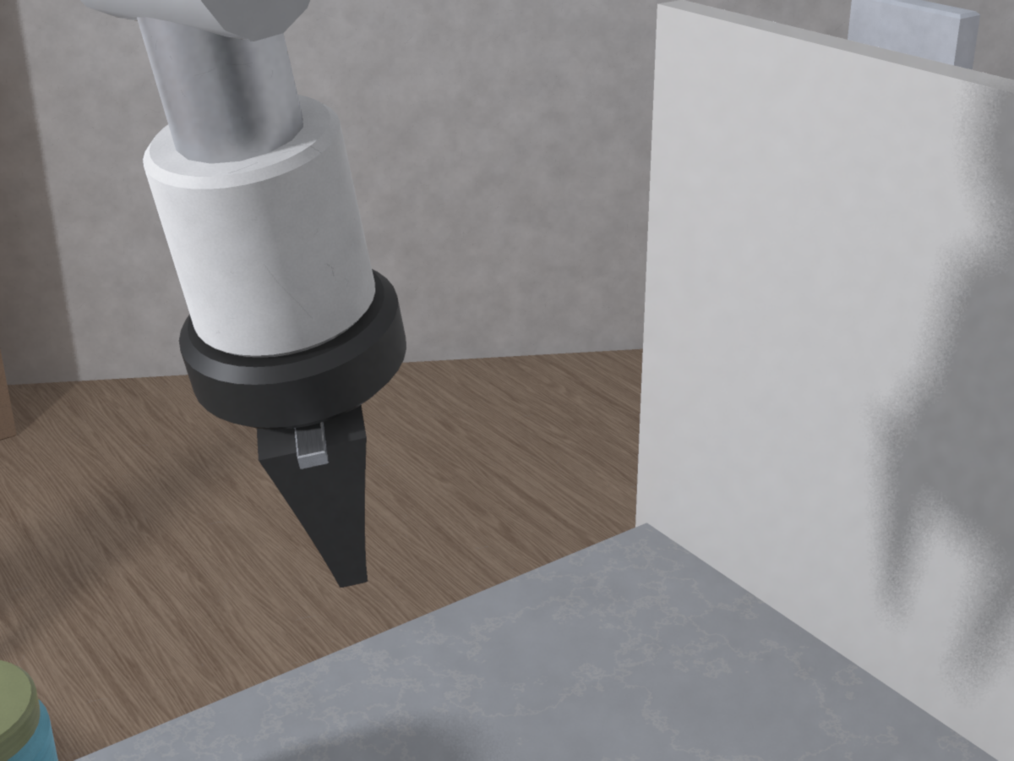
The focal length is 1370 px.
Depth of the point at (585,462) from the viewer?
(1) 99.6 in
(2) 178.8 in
(1)
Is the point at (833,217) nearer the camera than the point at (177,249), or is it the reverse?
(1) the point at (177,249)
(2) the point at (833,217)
(1)
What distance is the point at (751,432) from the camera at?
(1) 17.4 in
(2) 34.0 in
(2)
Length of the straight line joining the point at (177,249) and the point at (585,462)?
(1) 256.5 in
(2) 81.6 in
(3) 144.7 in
(2)
